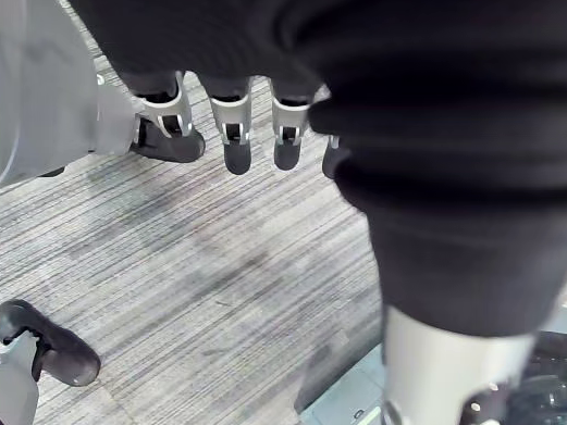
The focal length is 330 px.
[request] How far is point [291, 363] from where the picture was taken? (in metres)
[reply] 0.723 metres.
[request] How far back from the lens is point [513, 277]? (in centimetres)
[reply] 5.3 centimetres.
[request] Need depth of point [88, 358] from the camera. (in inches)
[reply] 21.1 inches.
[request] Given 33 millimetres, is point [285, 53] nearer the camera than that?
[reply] No.
